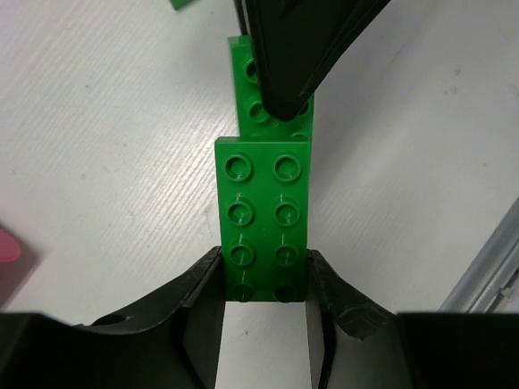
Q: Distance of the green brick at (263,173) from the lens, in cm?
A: roughly 11.9 centimetres
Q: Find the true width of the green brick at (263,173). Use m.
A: roughly 0.031 metres
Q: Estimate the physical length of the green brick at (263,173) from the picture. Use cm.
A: roughly 6.0 centimetres
